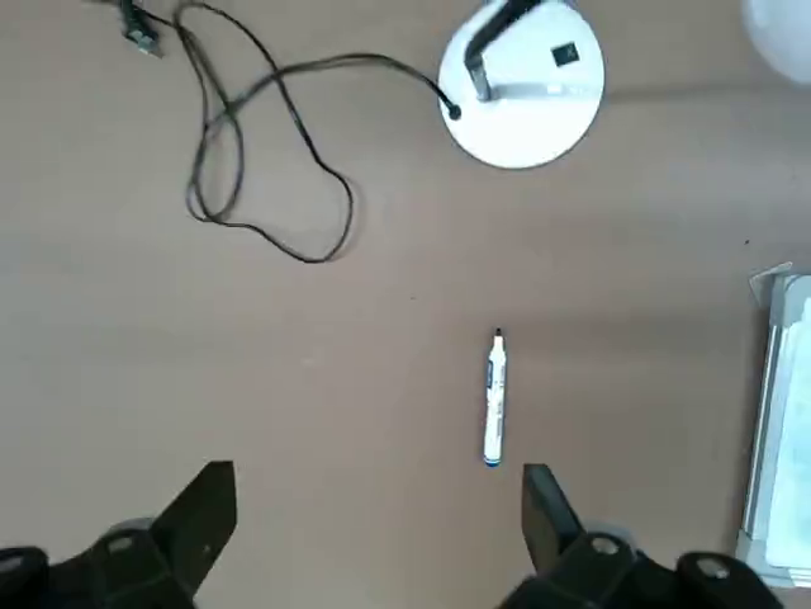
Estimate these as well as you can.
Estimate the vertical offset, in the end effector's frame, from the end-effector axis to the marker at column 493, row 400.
It's 74 millimetres down.
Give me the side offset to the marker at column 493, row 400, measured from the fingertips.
85 millimetres to the right, more or less.
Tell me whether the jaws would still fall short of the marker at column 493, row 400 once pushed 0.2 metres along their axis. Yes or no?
Yes
